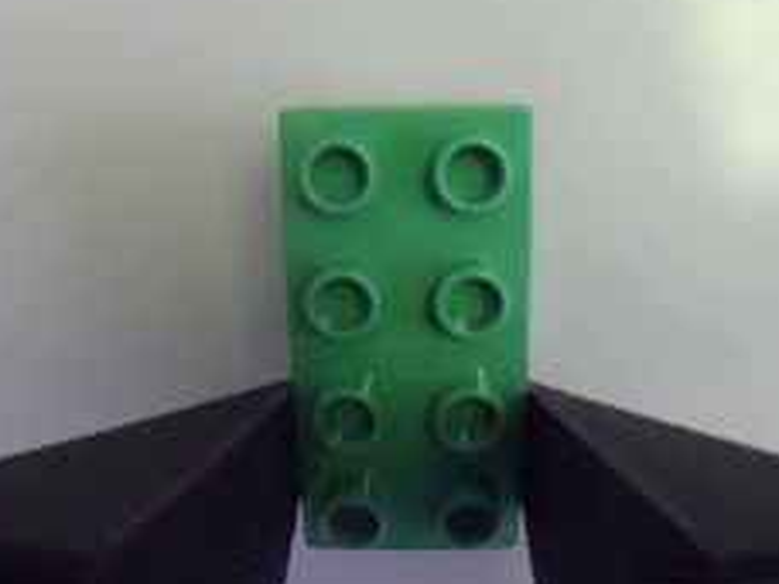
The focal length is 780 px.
From the viewpoint of this photo, the green brick located at column 408, row 196 is four inches away.
